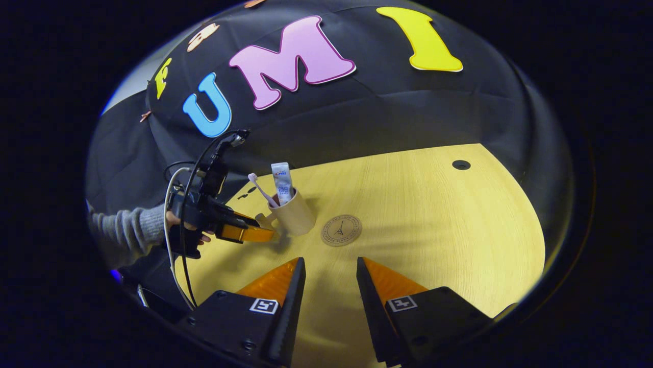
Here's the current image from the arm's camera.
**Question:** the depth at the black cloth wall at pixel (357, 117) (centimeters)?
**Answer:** 44.0 cm

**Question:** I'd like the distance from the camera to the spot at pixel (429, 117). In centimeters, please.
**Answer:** 36.3 cm

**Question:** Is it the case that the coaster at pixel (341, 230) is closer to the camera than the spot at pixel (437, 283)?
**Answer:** Nope

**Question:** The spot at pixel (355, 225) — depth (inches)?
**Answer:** 12.2 in

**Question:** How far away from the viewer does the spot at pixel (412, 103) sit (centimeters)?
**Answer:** 34.9 cm

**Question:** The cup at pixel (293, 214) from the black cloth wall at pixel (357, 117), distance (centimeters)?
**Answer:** 35.6 cm

